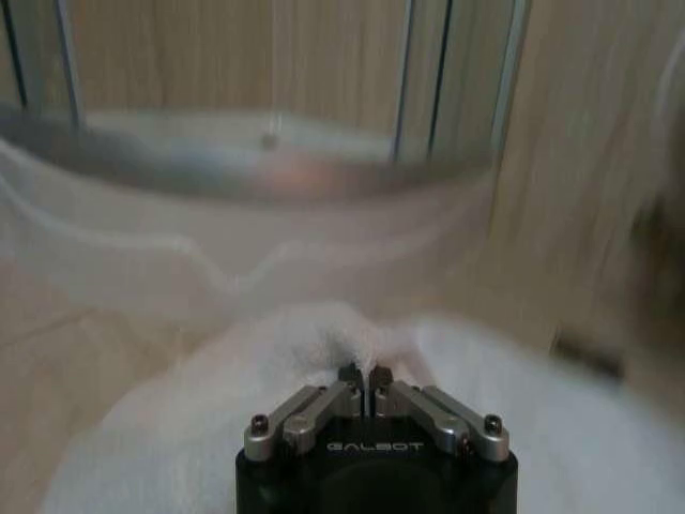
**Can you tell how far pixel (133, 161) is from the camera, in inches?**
19.1 in.

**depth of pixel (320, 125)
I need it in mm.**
1187 mm.

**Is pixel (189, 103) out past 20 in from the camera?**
Yes.

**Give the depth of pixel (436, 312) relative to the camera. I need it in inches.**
24.8 in.

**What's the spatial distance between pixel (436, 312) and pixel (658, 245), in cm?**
52.3 cm.

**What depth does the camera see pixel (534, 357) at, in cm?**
55.1 cm.

